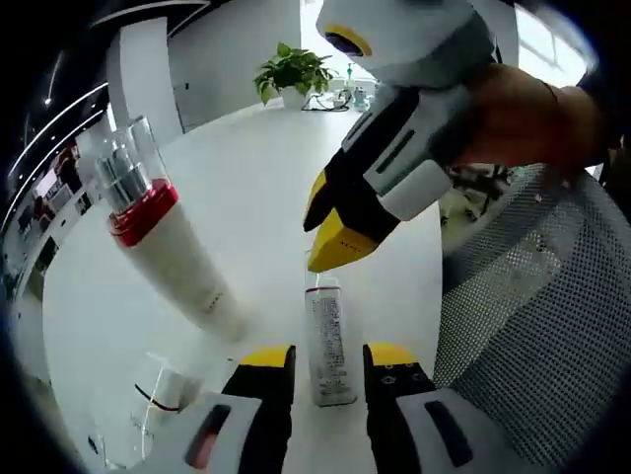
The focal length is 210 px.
3D distance between the tall white bottle at 174,248 and the white table at 245,178 (mm)	292
distance camera to the white table at 245,178 (mm)	336
measured distance the spot at pixel 172,279 to the spot at pixel 276,75 (mm)	1039
spatial distance the spot at pixel 262,158 to the spot at pixel 291,298 (mm)	333
less depth (the spot at pixel 276,75 vs the tall white bottle at 174,248)	tall white bottle at 174,248
measured depth of the spot at pixel 172,279 (mm)	84
